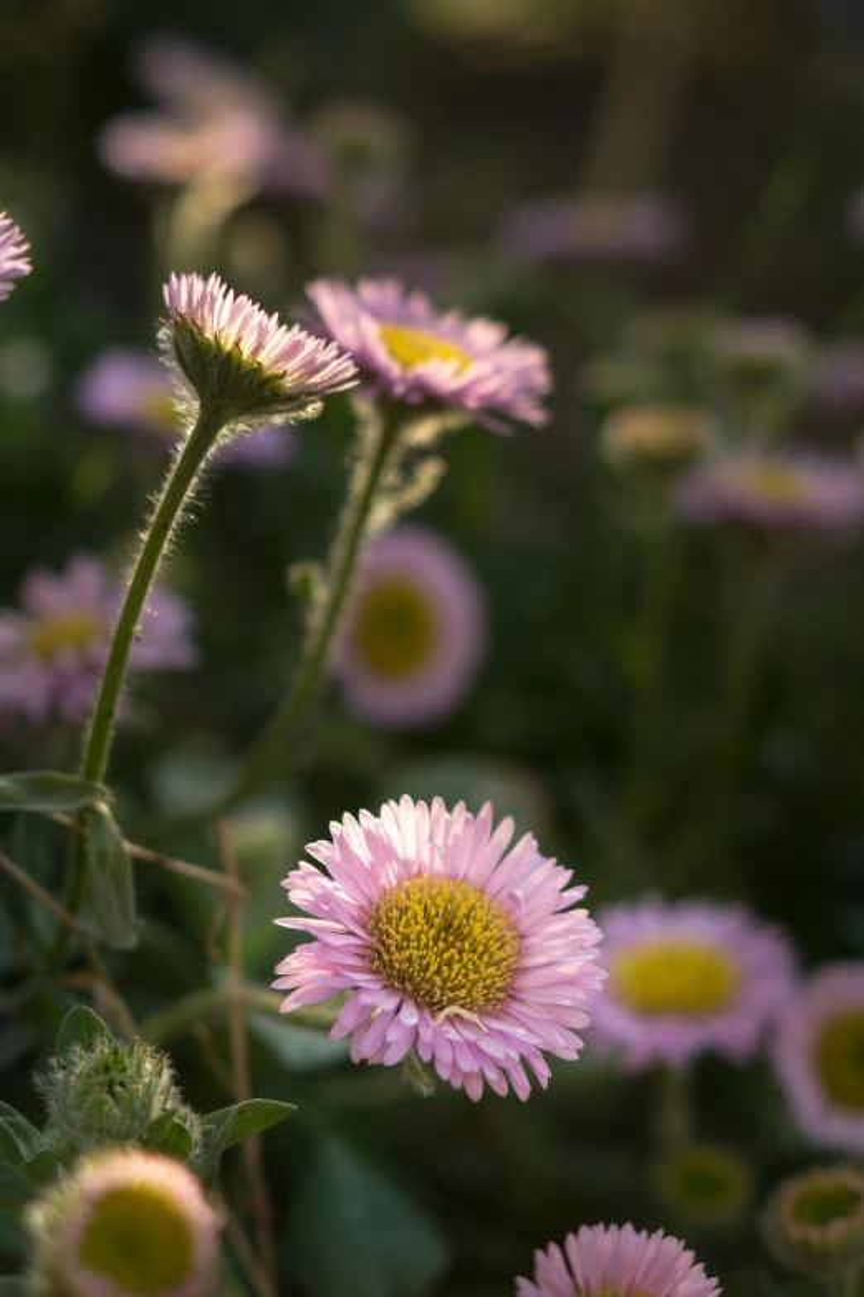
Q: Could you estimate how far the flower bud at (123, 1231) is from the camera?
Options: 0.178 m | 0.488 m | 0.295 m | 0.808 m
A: 0.178 m
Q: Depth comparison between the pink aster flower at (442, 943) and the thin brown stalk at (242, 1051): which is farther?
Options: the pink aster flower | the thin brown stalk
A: the thin brown stalk
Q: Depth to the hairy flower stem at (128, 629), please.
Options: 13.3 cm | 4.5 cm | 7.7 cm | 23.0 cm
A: 23.0 cm
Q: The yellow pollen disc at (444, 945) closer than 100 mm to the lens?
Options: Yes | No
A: No
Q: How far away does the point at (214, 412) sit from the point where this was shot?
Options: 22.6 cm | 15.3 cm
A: 22.6 cm
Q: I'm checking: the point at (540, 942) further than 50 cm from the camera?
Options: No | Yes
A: No
